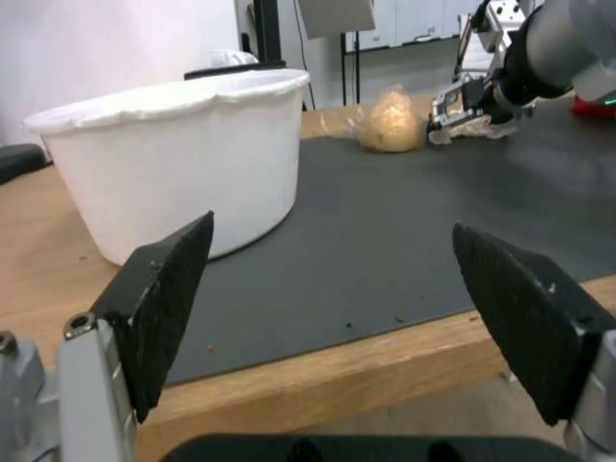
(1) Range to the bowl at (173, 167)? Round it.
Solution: about 0.20 meters
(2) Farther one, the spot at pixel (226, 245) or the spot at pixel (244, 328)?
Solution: the spot at pixel (226, 245)
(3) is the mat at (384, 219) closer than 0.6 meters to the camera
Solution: yes
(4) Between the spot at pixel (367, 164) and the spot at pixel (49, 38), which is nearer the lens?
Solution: the spot at pixel (367, 164)
